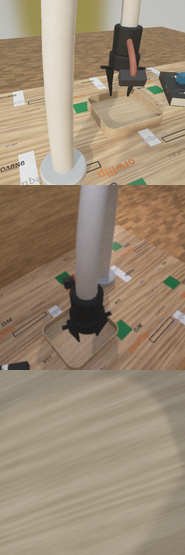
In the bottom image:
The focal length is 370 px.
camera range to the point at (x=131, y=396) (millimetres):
138
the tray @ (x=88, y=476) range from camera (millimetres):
150
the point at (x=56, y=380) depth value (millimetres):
136
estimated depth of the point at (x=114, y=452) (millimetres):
146
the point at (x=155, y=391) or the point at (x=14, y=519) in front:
point at (x=155, y=391)
